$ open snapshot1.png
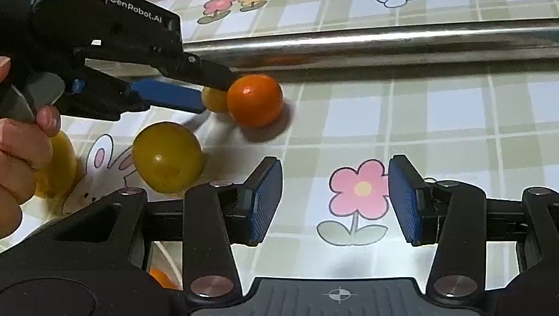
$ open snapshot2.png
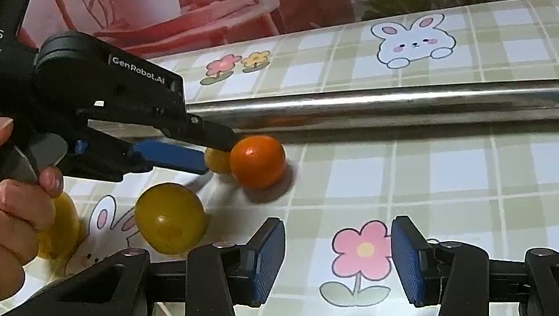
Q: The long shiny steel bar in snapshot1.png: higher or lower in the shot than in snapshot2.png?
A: higher
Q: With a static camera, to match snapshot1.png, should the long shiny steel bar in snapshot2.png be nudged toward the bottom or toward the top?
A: toward the top
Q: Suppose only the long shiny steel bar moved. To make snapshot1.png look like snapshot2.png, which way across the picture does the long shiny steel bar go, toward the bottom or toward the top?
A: toward the bottom
